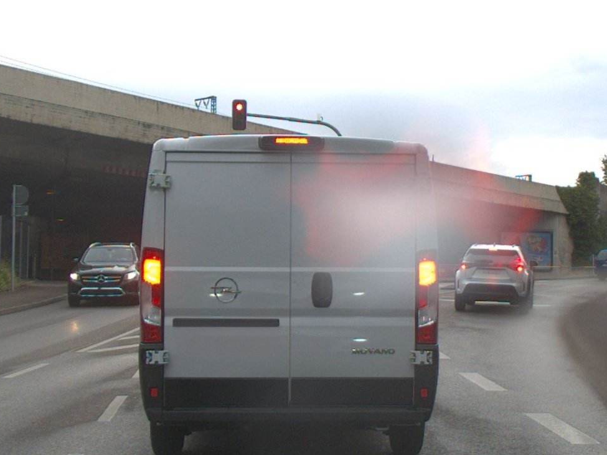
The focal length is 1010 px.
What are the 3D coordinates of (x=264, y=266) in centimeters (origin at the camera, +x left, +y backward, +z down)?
(26, -665, 24)

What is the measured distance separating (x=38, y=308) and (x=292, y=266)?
2042 cm

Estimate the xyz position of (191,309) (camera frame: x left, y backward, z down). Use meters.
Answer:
(0.74, -6.65, 0.52)

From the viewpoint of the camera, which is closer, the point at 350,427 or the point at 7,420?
the point at 350,427

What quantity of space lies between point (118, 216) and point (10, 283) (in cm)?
3576

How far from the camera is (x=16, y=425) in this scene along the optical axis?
344 inches

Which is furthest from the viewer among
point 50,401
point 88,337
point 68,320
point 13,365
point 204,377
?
point 68,320

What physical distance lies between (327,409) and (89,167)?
3619 cm

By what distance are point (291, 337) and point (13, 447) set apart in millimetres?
2549

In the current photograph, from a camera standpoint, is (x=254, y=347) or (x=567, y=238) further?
(x=567, y=238)

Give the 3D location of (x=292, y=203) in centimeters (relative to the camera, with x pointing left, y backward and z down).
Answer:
(7, -669, -15)

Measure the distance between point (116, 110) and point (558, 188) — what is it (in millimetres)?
40844

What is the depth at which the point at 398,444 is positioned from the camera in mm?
6544

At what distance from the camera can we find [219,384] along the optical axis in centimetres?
655

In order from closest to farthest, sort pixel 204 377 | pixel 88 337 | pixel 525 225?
pixel 204 377 → pixel 88 337 → pixel 525 225

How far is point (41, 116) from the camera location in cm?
3639

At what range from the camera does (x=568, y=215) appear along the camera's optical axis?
2874 inches

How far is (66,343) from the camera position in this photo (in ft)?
53.4

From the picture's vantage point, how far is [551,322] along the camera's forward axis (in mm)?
20237

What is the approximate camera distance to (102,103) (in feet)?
127

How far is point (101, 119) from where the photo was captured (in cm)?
3855

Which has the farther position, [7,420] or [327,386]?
[7,420]

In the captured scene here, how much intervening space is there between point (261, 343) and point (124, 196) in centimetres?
4828
